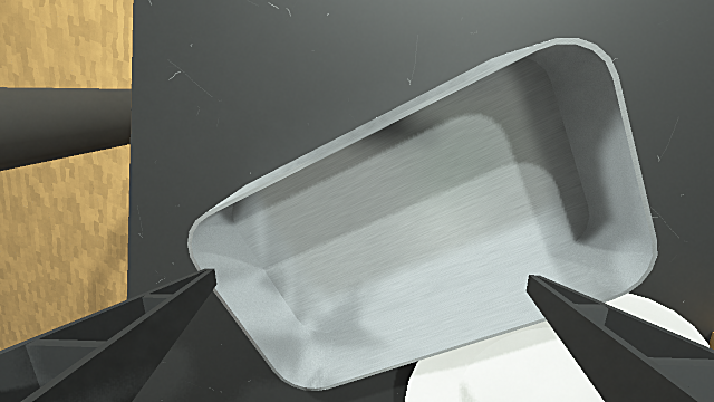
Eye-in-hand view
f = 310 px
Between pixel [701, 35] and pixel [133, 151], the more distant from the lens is pixel [133, 151].
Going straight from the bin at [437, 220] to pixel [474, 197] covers 1.3in.
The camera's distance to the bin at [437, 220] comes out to 9.8in.
